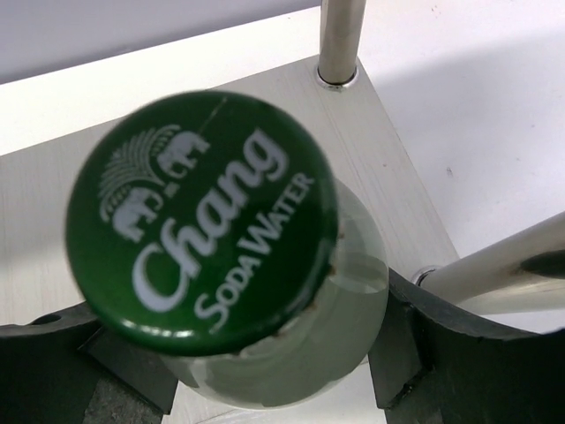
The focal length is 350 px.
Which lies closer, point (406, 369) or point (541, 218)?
point (406, 369)

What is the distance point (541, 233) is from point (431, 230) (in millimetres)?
110

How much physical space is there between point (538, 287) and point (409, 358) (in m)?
0.05

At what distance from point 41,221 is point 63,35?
7.62 inches

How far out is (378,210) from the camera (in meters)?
0.20

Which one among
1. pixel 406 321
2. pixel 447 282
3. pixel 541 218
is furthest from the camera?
pixel 541 218

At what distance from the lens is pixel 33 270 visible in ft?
0.67

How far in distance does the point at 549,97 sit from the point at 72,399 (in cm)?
37.4

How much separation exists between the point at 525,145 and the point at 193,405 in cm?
30.6

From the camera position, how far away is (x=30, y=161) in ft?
0.75

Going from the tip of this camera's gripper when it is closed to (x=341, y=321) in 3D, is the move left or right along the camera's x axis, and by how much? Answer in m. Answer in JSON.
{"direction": "right", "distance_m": 0.018}

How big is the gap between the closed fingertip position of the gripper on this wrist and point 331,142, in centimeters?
9.9

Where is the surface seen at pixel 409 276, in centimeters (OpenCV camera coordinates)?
(6.6, 3.7, 19.2)

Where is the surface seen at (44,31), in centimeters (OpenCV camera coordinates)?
(-21.3, -15.6, 29.9)

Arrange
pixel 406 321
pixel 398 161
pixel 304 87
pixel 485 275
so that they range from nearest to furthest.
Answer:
pixel 406 321
pixel 485 275
pixel 398 161
pixel 304 87

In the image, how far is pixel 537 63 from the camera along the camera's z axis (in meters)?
0.30

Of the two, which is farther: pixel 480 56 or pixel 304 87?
pixel 480 56

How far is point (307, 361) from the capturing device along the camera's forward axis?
0.09 m

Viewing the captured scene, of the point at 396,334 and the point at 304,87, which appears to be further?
the point at 304,87

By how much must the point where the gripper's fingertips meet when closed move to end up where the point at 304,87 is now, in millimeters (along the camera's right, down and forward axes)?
(15, -102, 85)

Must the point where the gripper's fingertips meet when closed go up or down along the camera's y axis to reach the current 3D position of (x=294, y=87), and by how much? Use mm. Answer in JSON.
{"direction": "up", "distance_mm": 102}

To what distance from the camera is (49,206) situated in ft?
0.71

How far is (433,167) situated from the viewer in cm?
27.9

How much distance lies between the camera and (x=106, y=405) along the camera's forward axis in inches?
3.01

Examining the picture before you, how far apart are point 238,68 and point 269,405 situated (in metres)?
0.29

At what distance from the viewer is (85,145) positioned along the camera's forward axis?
0.23 m

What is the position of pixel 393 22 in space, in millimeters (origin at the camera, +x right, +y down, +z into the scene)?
(98, -177, 324)
